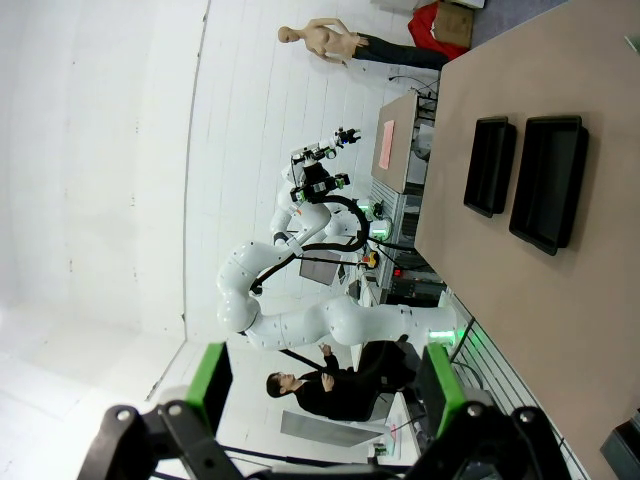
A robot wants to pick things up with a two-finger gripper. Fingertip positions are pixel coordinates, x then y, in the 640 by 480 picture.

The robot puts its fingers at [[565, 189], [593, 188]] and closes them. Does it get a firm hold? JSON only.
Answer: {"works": true}

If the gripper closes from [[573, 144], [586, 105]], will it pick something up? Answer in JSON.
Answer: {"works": true}

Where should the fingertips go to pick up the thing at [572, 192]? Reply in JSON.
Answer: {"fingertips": [[567, 136], [571, 112]]}

